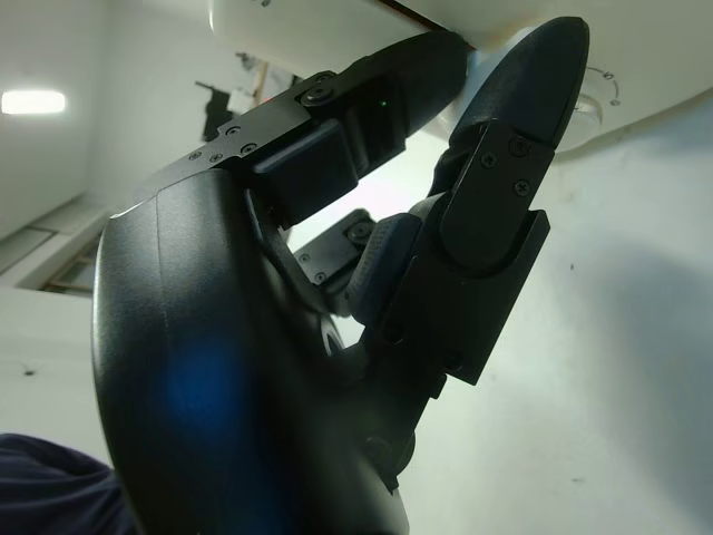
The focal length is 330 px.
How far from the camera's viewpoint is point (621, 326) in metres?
0.129

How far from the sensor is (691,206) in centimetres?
11.6

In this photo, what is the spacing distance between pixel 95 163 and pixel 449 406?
4.817 meters

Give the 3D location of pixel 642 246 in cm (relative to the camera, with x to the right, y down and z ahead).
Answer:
(11.5, -0.5, 12.8)

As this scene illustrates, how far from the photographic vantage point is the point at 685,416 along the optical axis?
106 millimetres

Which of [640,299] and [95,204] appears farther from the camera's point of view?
[95,204]

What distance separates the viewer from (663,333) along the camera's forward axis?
0.116m

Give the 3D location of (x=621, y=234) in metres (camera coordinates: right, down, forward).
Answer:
(0.113, -0.010, 0.136)

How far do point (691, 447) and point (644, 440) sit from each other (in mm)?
14

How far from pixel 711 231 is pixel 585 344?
0.060 m

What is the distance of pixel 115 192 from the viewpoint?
3.889m

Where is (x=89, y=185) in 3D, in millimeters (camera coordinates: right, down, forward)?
(-3053, -866, 3892)

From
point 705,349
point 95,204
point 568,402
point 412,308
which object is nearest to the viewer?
point 412,308

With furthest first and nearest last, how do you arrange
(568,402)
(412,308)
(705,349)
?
(568,402)
(705,349)
(412,308)

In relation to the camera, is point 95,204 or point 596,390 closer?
point 596,390

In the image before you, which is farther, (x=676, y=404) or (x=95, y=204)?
(x=95, y=204)

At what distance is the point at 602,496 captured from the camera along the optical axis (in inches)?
4.81

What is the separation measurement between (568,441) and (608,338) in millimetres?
47

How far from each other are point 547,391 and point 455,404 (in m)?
0.062

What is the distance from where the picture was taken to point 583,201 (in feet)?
0.503

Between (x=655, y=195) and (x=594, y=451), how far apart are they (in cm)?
10.3

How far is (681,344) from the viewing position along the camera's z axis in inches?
4.36

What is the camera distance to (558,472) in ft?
0.456
